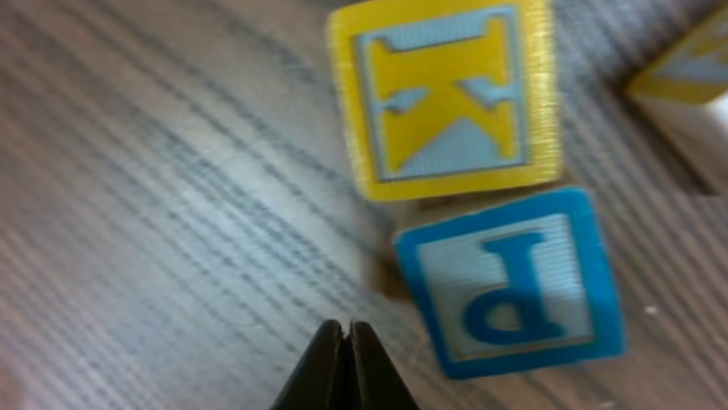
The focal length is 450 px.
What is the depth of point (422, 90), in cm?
6.5
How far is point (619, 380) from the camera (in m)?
0.104
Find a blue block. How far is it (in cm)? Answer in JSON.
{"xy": [505, 265], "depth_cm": 7.1}
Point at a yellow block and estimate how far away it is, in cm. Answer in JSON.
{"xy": [444, 46], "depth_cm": 6.2}
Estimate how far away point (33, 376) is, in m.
0.145
